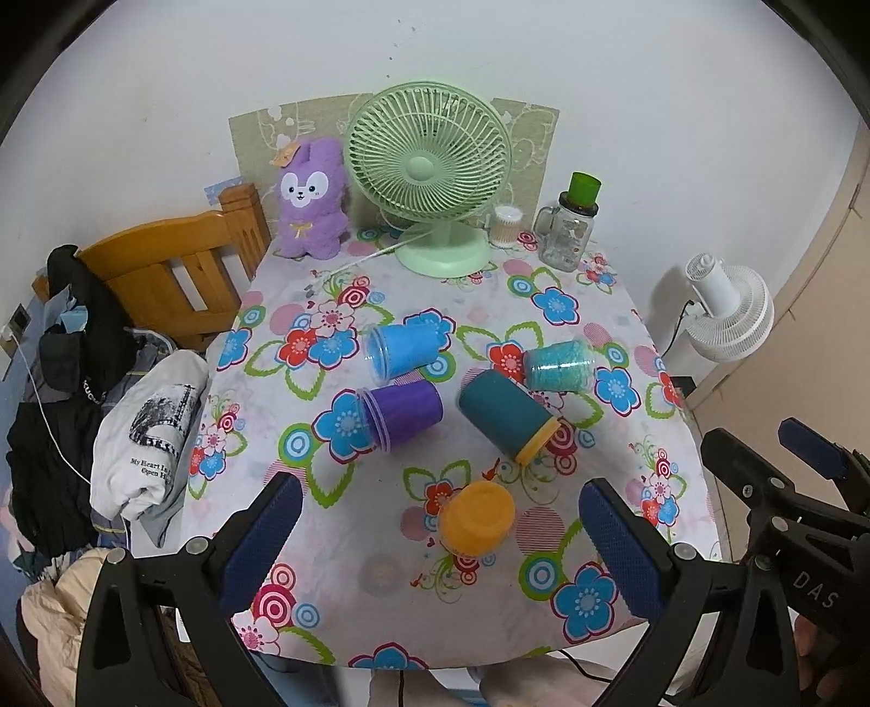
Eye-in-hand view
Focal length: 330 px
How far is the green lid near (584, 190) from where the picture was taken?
451 millimeters
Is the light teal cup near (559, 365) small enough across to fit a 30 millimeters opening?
no
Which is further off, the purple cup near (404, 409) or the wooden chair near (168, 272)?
the wooden chair
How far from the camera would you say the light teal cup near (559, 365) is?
390 millimeters
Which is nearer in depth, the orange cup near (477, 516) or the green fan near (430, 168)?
the orange cup
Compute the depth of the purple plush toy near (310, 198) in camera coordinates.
479 millimeters
